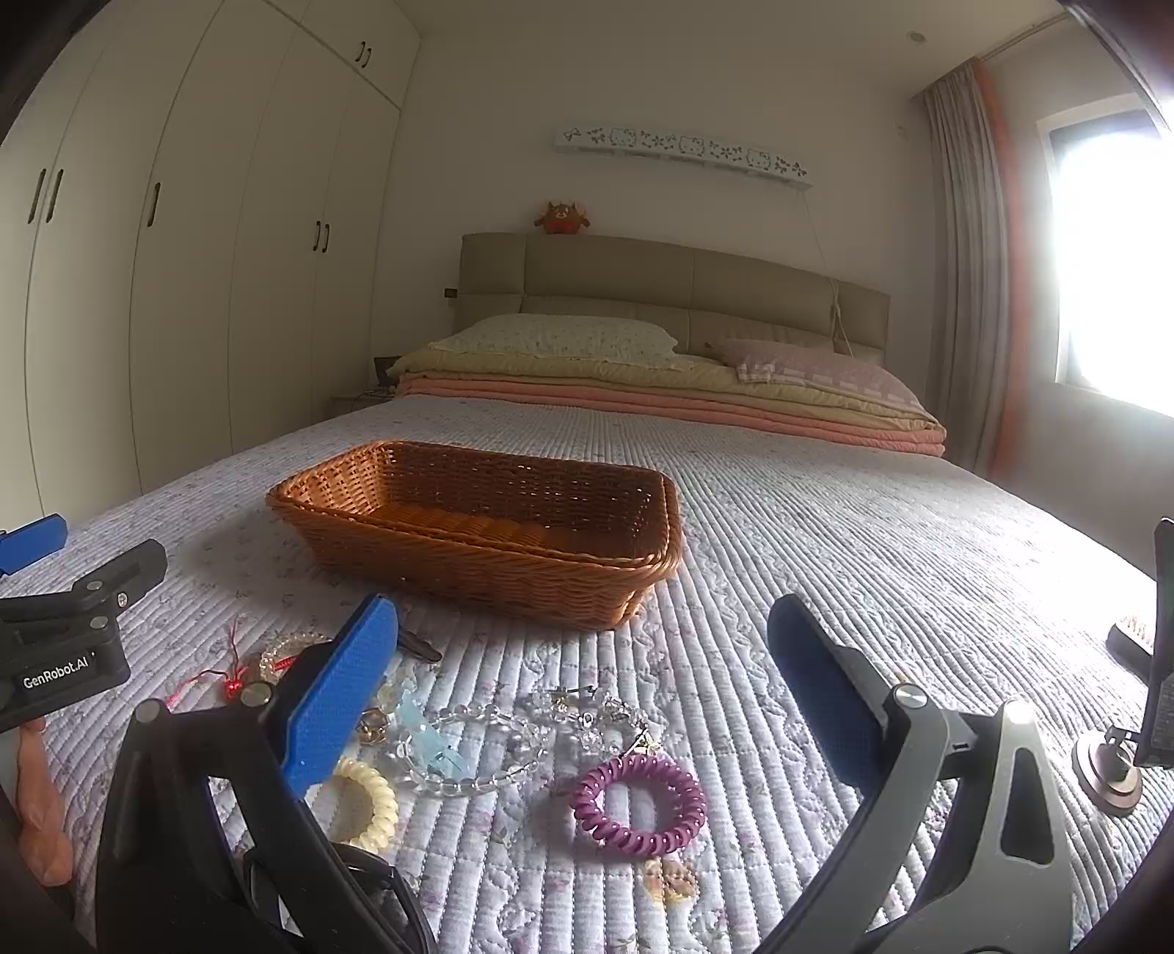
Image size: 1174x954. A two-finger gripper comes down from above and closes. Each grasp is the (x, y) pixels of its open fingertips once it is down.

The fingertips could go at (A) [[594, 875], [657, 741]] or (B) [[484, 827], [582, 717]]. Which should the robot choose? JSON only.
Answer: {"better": "A", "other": "misses"}

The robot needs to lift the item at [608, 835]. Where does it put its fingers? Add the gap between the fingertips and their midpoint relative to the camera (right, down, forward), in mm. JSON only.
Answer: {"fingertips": [[555, 780], [728, 826]], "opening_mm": 76, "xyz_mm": [23, 135, 148]}

